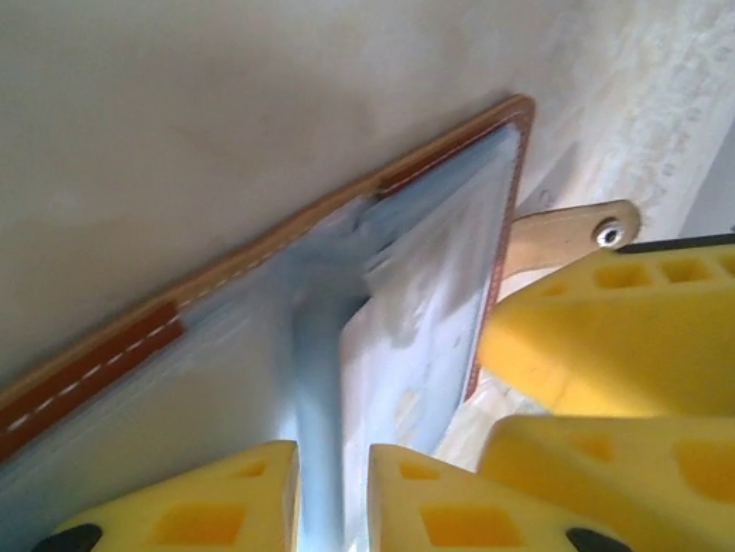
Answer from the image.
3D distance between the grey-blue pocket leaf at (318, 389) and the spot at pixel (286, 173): 38mm.
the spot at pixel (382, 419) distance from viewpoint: 118mm.
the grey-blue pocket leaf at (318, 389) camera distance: 97mm.
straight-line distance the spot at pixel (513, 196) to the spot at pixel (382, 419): 69mm.
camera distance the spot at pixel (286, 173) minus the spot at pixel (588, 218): -90mm.
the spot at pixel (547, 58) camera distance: 139mm.
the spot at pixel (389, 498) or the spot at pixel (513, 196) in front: The spot at pixel (389, 498).
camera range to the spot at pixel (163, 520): 68mm.
